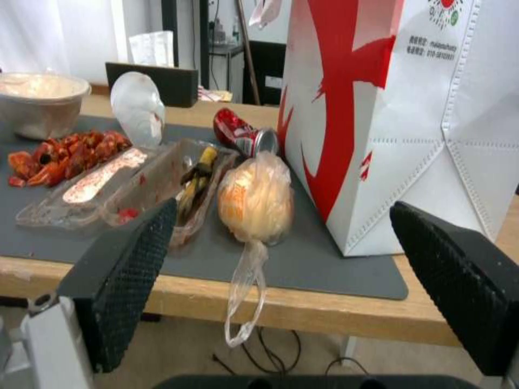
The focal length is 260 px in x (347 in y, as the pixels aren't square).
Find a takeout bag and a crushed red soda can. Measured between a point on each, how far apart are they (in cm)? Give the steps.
Takeout bag: pixel (400, 108), depth ≈ 22.3 cm
Crushed red soda can: pixel (244, 135), depth ≈ 44.1 cm
Difference across the image ≈ 14.7 cm
Depth difference = 44.1 - 22.3 = 21.8 cm
Total distance = √(difference across the image² + depth difference²) = √(14.7² + 21.8²) = 26.3 cm
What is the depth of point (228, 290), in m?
0.227
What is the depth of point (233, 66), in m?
2.107
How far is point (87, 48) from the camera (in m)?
0.765
